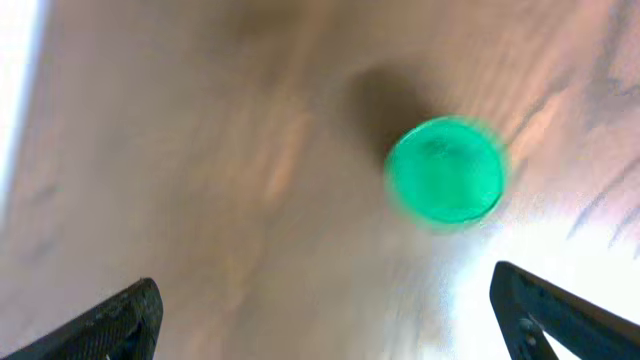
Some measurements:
jaws-to-green cap translation (centimetres): 7.0 right, 1.9 up, 8.2 forward
